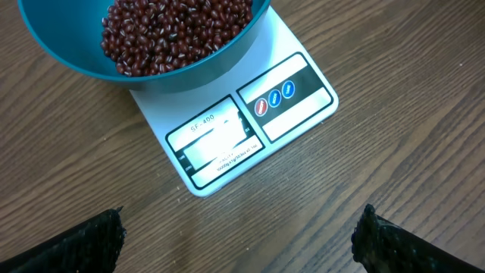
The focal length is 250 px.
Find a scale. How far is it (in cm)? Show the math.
Position in the image: (223, 124)
Endpoints: (162, 147), (310, 57)
Span in pixels = sqrt((310 - 162)^2 + (147 - 57)^2) = 173 px
True span ≈ 15.1 cm
Distance from the camera = focal length * true span / span in pixels = 250 * 15.1 / 173 = 21.8 cm
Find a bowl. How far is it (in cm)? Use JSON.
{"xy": [63, 21], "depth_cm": 17.4}
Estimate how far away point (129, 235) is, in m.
0.21
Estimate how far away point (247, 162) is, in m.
0.21
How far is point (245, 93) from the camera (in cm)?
21.5
